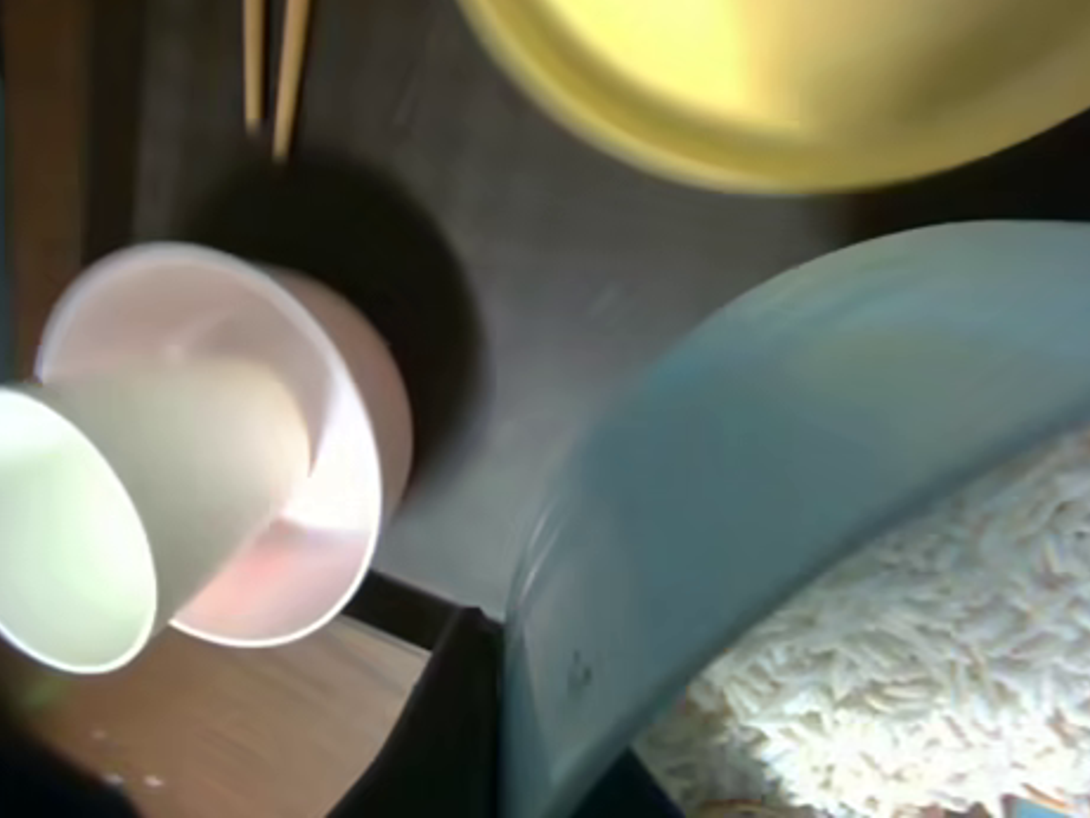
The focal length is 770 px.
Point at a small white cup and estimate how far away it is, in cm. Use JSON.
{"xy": [183, 485], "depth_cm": 18.7}
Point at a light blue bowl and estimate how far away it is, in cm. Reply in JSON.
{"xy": [961, 336], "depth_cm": 6.6}
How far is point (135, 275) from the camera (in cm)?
21.5
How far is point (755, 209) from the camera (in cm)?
19.5
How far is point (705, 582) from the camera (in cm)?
6.1
